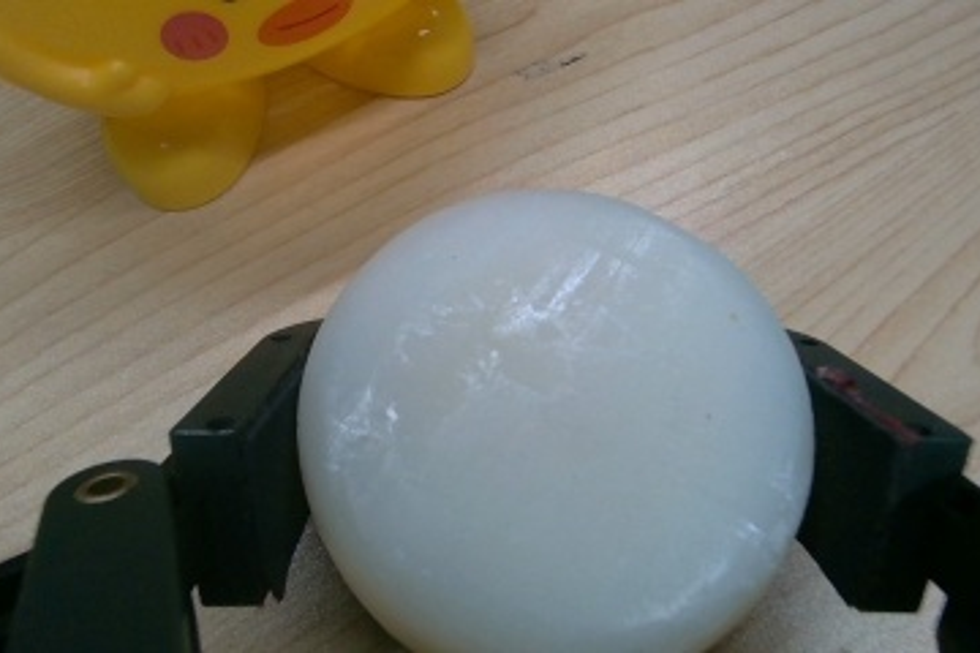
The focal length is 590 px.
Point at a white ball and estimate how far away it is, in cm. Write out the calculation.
Pixel: (559, 420)
Edge pixels: (300, 421), (809, 421)
Size in pixels = 809 - 300 = 509 px
Physical size ≈ 5.7 cm
Distance from the camera = focal length · physical size / size in pixels = 590 · 5.7 / 509 = 6.6 cm
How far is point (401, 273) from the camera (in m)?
0.068
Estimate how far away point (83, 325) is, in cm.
11.7
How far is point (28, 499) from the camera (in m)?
0.102
